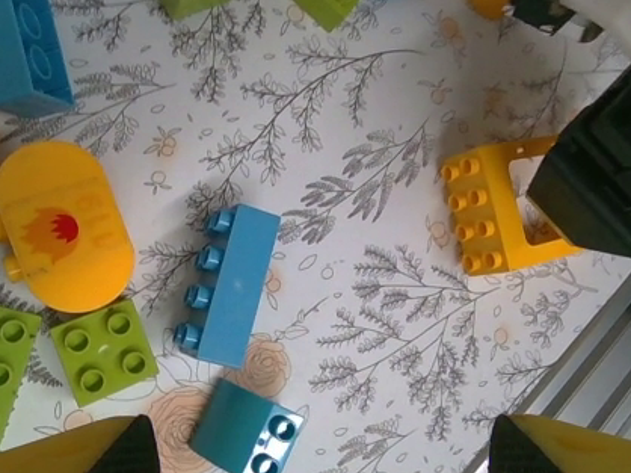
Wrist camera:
### Between the square green brick at pixel (107, 351) and the long blue brick at pixel (228, 283), which has the smaller pixel column number, counting from the image's left edge: the long blue brick at pixel (228, 283) or the square green brick at pixel (107, 351)?
the square green brick

### Would the left-right distance between the long blue brick at pixel (228, 283) and the square green brick at pixel (107, 351) start shrinking if the long blue brick at pixel (228, 283) rolled toward the left of the picture?
yes

